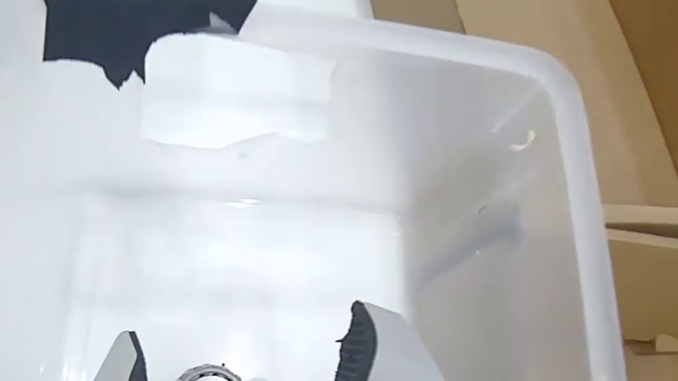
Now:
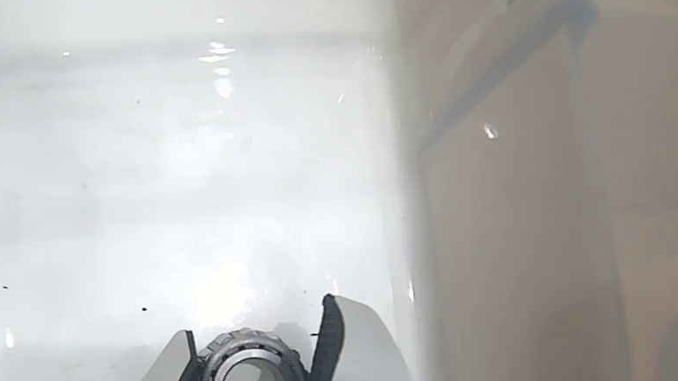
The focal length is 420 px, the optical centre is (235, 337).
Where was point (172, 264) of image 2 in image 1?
[245, 338]
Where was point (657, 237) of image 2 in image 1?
[540, 361]
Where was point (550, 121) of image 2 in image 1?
[492, 288]
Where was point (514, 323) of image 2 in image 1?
out of view
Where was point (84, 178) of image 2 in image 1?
[194, 273]
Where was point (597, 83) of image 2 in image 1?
[516, 273]
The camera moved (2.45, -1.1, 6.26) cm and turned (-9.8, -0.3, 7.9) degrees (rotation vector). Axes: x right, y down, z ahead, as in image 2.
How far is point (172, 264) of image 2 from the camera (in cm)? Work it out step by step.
Same point in image 1: (245, 338)
Lens distortion: small
Corrected for the turn = (245, 338) rotated by (9.8, 0.3, -7.9) degrees = (242, 264)
Disparity in x = 242 − 172 = 70 px
Pixels from centre = 242 − 235 = 7 px
Depth = (focal length × move right − pixels from centre × move ahead) / disparity = (420 × 2.45 − 7 × 6.26) / 70 = (1029 − 43.82) / 70 = 985.18 / 70 = 14.1 cm
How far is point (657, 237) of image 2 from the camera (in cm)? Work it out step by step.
Same point in image 1: (540, 361)
Lens distortion: too large to triangulate
Depth by eye ≈ 7.0 cm
